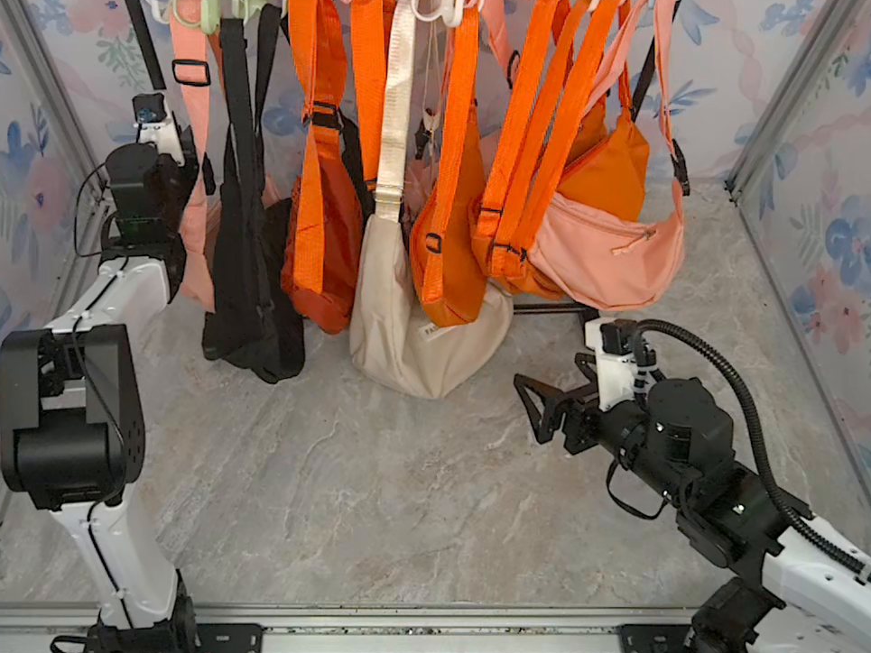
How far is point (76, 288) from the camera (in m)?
1.113
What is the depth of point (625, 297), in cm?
93.5
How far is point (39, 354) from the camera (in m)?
0.519
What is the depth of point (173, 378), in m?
0.989
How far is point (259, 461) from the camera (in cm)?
90.8
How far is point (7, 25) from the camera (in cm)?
97.9
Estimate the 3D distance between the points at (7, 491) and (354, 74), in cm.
53.8
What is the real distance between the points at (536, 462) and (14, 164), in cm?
87.6
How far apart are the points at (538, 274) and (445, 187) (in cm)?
23.5
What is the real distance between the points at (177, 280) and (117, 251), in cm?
7.1
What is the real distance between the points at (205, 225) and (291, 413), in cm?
29.5
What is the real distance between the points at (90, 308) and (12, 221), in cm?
53.6
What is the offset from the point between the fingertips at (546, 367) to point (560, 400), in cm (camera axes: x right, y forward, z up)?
-1.1, -10.2, -1.7
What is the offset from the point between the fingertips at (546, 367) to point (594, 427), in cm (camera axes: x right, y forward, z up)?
2.8, -9.0, -4.7
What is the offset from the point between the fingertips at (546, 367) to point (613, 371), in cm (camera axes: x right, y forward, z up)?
4.5, -9.7, 1.3
